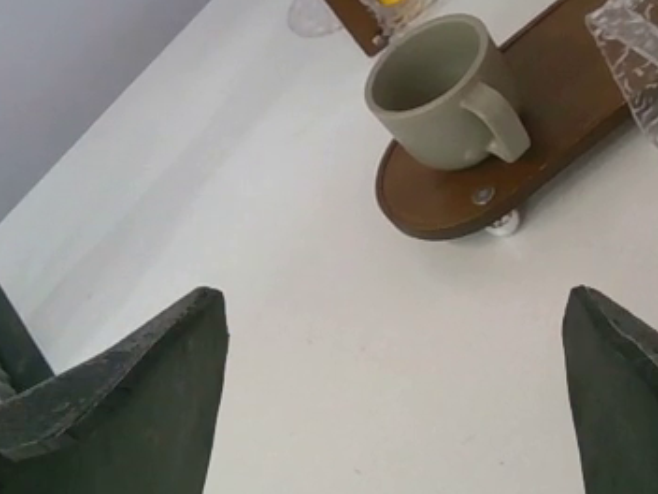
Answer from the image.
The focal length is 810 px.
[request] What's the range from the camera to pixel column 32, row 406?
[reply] About 9.5 cm.
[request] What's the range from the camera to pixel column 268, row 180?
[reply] About 55.1 cm.
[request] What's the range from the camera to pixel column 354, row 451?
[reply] About 37.0 cm.
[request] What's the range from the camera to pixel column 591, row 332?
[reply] About 12.5 cm.
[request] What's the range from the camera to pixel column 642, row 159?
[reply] About 36.5 cm.
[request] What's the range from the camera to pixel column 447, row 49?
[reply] About 39.2 cm.
